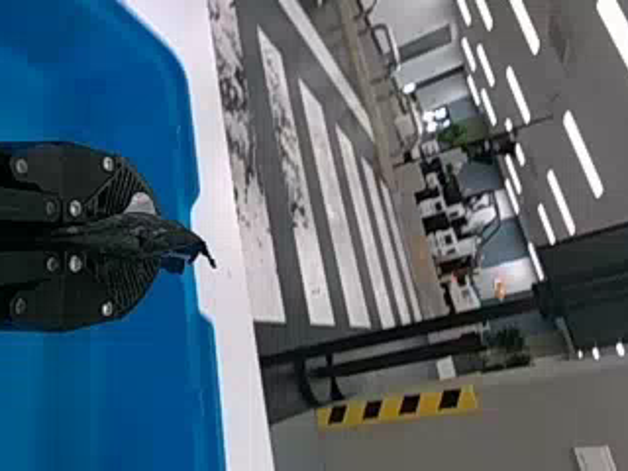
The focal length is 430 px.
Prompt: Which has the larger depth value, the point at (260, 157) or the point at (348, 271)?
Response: The point at (348, 271)

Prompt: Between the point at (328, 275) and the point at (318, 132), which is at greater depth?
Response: The point at (318, 132)

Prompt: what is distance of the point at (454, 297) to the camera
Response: 889 cm

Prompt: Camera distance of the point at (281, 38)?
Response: 367 cm

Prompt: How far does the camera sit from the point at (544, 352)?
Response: 1115 cm

